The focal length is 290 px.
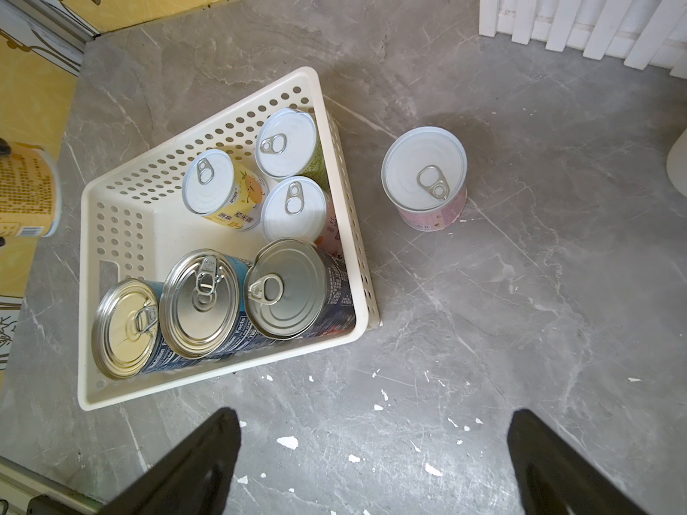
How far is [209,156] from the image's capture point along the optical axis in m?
0.357

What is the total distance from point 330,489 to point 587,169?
0.386m

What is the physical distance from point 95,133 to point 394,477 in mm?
701

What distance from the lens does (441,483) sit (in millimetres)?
259

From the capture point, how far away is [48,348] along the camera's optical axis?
503 mm

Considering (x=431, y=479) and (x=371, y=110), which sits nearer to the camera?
(x=431, y=479)

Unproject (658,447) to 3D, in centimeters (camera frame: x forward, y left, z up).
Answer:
(20.5, -24.6, -13.8)

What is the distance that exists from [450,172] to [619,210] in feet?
0.511

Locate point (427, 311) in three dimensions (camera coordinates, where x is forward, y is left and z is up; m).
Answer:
(0.288, -0.087, -0.051)

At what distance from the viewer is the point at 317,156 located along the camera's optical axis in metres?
0.305

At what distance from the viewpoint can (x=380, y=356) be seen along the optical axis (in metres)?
0.299

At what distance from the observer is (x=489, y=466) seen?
24.6 centimetres

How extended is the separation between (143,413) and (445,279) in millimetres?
427

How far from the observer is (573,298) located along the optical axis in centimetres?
24.2

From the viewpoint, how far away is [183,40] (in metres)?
0.516

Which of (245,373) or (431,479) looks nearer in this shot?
(431,479)

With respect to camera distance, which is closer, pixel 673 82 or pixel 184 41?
pixel 673 82

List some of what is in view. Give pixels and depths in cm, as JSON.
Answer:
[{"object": "table", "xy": [550, 312], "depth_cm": 24.7}, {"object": "pink can", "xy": [426, 178], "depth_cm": 25.1}]
